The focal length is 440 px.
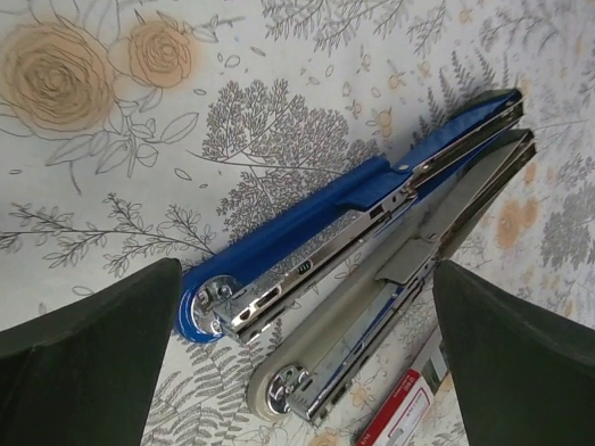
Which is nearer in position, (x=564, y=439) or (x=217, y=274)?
(x=564, y=439)

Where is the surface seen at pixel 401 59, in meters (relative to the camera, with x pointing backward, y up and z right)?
(-0.271, 0.102, 0.065)

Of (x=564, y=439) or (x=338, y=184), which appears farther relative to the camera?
(x=338, y=184)

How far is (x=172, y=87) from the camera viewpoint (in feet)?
0.618

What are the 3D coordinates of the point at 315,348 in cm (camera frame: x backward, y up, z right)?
(-25.3, -7.1, 1.1)

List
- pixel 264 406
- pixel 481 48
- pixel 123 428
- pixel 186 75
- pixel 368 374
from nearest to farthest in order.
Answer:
pixel 123 428
pixel 186 75
pixel 264 406
pixel 368 374
pixel 481 48

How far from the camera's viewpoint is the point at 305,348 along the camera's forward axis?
0.251 m

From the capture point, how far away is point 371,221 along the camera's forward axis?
237 mm

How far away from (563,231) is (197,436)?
43.5 cm

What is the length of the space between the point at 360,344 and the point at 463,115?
0.168 meters

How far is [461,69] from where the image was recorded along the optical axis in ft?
1.024

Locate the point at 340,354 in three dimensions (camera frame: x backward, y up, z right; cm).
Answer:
(-24.3, -7.2, 2.4)

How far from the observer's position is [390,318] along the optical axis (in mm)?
259

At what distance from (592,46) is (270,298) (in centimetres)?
46.5

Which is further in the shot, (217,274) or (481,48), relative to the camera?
(481,48)

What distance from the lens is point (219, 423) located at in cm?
23.3

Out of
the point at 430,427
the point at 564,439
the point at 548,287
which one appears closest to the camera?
the point at 564,439

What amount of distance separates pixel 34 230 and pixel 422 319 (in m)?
0.262

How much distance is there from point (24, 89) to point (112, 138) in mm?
33

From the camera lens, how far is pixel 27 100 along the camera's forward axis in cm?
15.8

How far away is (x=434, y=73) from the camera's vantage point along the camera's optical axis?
0.293 meters

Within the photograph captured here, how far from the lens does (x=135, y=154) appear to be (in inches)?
7.24
